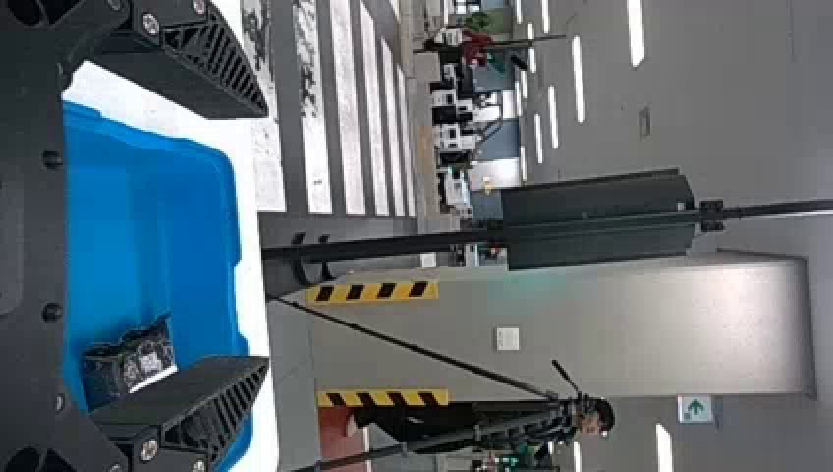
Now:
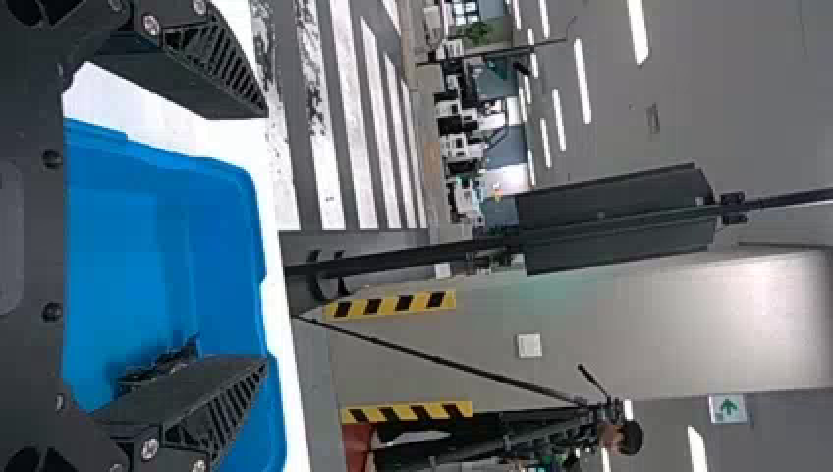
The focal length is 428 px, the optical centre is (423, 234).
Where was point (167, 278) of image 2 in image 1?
[140, 257]
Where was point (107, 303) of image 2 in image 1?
[75, 280]
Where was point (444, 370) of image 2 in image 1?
[423, 359]
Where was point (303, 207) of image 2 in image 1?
[290, 189]
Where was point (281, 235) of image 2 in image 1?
[263, 217]
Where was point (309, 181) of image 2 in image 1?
[297, 164]
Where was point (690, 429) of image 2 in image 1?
[659, 427]
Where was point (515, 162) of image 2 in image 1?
[507, 155]
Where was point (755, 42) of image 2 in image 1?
[747, 52]
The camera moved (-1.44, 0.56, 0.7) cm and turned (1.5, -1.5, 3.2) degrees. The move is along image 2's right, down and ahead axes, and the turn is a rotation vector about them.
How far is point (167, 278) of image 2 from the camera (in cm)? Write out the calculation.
In image 1: (140, 257)
Lens distortion: small
With the camera's turn undone = (140, 257) rotated by (-1.5, 1.5, -3.2) degrees = (157, 283)
Parallax in x = 157 − 167 = -10 px
Pixels from centre = 157 − 423 = -266 px
Depth = (focal length × move right − pixels from centre × move ahead) ÷ parallax = (428 × (-1.44) − (-266) × 0.7) ÷ (-10) = (-616.32 − (-186.2)) ÷ (-10) = -430.12 ÷ (-10) = 43.0 cm
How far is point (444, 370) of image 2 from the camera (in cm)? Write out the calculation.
In image 1: (423, 359)
Lens distortion: small
With the camera's turn undone = (423, 359) rotated by (-1.5, 1.5, -3.2) degrees = (442, 371)
Parallax in x = 442 − 444 = -2 px, too small to triangulate
Depth ≈ 245.1 cm
